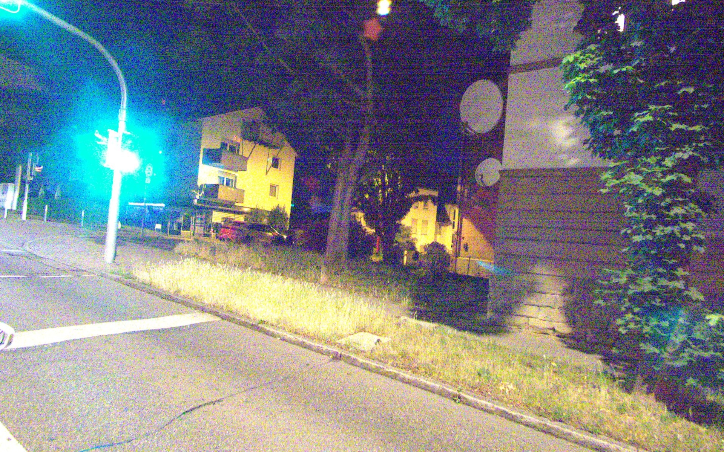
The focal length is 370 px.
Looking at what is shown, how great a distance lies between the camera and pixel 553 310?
6.72 metres

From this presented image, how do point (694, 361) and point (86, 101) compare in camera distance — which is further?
point (86, 101)

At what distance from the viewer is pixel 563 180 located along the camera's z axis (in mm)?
6770

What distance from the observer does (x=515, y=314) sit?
7.01 meters

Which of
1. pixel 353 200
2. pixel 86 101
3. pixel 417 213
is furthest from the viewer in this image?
pixel 417 213

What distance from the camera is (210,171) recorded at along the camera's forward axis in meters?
30.0

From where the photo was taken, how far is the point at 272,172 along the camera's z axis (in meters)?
35.9

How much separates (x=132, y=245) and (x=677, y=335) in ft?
49.5

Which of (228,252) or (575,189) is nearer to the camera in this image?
(575,189)

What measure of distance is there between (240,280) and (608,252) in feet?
22.3

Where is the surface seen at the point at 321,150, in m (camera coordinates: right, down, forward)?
(-2.73, -5.27, 23.79)

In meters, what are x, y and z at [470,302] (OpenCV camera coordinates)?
(2.70, 1.62, 9.39)

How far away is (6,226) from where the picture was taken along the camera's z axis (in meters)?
15.8

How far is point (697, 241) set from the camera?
3642mm

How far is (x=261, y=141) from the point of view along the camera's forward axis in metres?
32.4

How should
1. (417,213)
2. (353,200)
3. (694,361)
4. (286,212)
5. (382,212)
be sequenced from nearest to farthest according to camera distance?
(694,361), (353,200), (382,212), (286,212), (417,213)

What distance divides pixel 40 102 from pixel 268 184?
55.4 ft

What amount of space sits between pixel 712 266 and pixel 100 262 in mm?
12537

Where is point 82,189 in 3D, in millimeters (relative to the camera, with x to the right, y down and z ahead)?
(-28866, -4614, 38172)

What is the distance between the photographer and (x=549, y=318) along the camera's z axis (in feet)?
22.0

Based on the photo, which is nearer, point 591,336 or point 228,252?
point 591,336

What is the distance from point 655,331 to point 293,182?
36688 mm

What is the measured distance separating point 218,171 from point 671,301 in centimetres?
3151
